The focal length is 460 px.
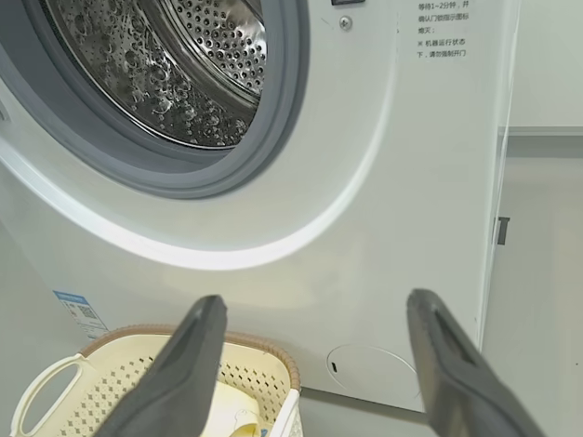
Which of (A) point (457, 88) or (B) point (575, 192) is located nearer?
(A) point (457, 88)

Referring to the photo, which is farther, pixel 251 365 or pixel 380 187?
pixel 251 365

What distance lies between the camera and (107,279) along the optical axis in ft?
1.869

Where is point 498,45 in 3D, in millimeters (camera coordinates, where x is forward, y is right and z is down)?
(251, 113, -95)

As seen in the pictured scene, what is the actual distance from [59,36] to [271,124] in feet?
0.871

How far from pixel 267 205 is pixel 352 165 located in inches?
4.00

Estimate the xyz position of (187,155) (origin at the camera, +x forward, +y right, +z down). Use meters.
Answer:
(0.452, -0.100, -0.060)

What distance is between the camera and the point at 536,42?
77.4 centimetres

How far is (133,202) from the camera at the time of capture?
19.32 inches

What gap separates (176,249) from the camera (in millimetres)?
502

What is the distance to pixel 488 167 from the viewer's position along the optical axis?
0.291 m

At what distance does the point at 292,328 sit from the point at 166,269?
0.151 m

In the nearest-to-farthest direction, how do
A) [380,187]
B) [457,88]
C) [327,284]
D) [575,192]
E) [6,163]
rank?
1. [457,88]
2. [380,187]
3. [327,284]
4. [6,163]
5. [575,192]

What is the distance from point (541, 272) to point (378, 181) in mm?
462

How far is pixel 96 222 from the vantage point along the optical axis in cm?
51.8

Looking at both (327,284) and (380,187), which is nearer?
(380,187)

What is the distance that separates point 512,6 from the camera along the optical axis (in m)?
0.254

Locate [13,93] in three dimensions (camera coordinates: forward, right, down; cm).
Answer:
(44.7, -25.9, -11.6)

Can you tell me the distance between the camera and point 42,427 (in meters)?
0.473

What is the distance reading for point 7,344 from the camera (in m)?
0.774

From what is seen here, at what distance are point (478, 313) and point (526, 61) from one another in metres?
0.611

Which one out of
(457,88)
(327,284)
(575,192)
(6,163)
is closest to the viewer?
(457,88)

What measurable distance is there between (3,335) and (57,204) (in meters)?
0.428
